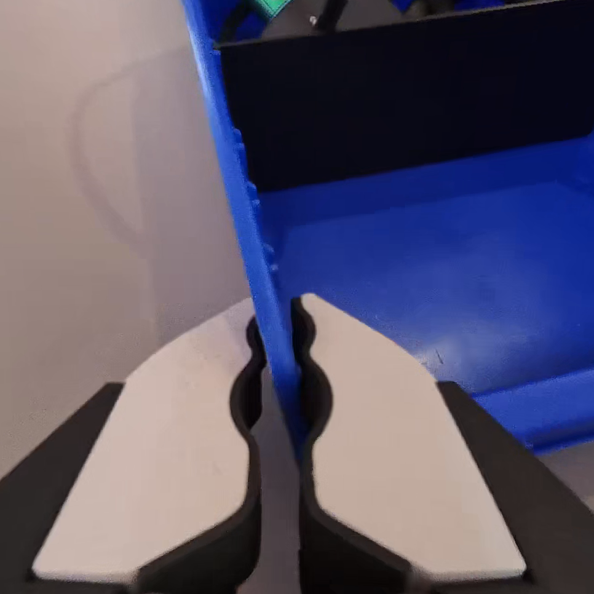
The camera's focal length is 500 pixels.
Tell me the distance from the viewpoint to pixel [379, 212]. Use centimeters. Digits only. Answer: 24.0
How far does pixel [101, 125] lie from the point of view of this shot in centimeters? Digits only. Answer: 27.2
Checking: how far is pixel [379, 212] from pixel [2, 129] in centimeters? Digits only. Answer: 20.3
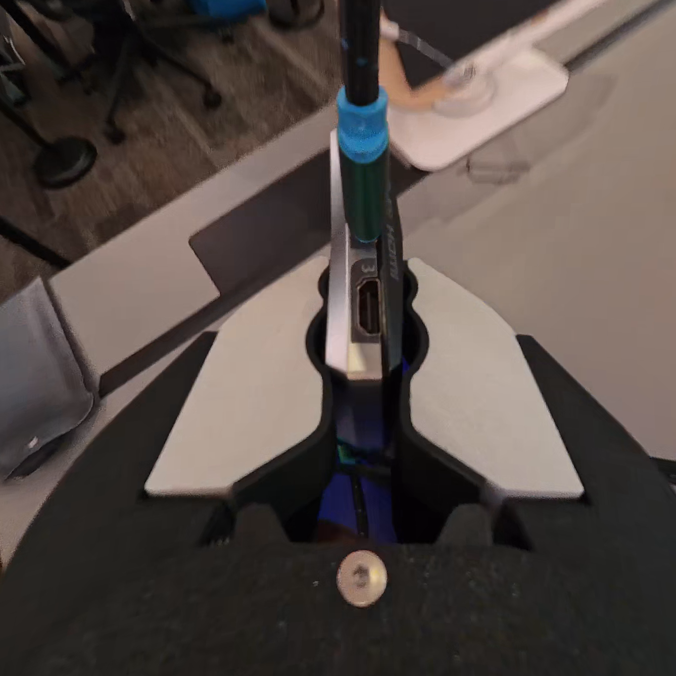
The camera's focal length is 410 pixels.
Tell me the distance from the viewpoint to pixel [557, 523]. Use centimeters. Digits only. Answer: 5.9
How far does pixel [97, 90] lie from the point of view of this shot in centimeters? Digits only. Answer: 172.5
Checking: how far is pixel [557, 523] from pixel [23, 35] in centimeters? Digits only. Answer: 293.9
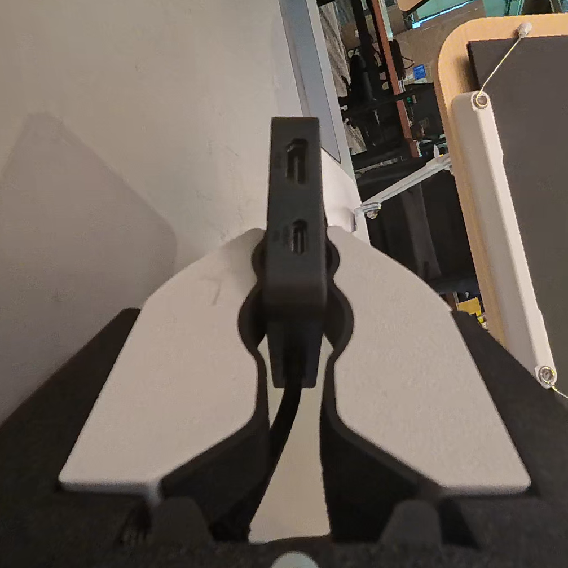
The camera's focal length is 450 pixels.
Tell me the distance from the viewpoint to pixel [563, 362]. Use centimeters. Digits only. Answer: 30.1
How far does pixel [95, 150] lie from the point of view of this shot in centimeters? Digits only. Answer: 14.4
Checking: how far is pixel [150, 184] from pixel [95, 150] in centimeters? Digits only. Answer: 2.6
